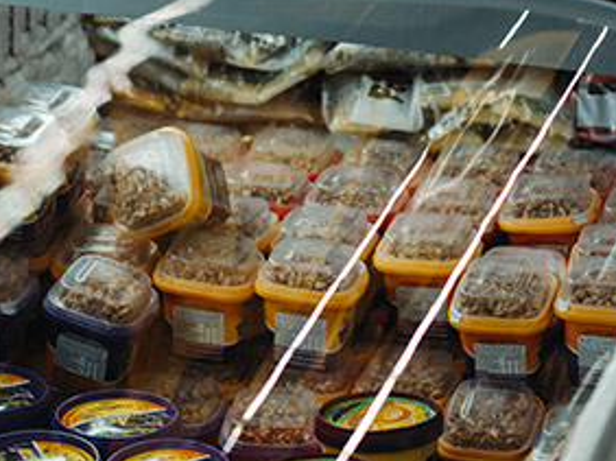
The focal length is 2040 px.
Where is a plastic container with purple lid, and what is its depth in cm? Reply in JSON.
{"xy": [116, 418], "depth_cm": 157.6}
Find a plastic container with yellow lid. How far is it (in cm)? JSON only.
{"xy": [208, 289], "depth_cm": 172.4}
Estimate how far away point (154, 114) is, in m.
1.945
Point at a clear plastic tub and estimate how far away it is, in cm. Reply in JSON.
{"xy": [97, 322], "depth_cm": 167.9}
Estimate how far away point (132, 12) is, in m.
1.915
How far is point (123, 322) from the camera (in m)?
1.681
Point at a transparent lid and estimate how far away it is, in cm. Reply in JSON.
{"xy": [505, 287], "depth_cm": 169.3}
